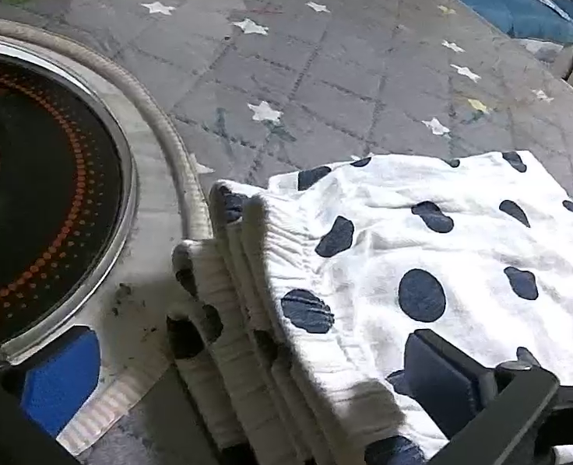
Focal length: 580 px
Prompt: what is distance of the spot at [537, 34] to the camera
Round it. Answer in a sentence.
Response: The camera is separated from the spot at [537, 34] by 216 cm.

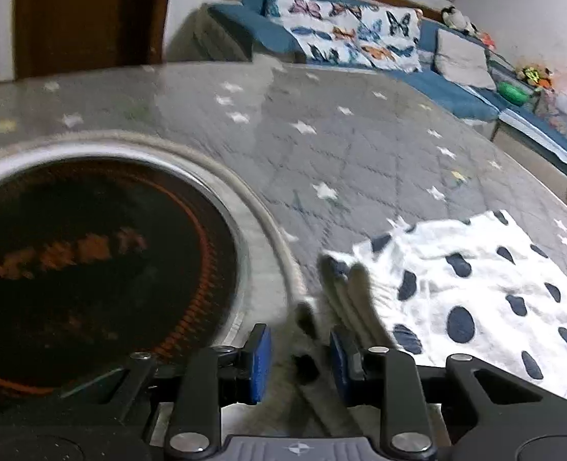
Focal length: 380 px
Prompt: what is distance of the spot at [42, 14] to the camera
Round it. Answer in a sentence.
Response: The camera is separated from the spot at [42, 14] by 158 cm.

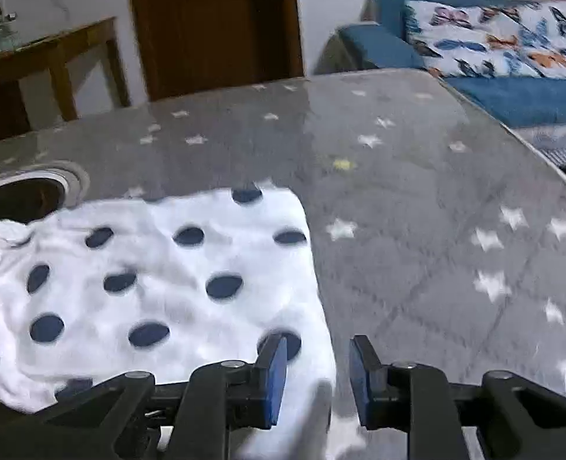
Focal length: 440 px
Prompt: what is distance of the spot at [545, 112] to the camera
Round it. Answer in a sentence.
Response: The camera is separated from the spot at [545, 112] by 143 cm.

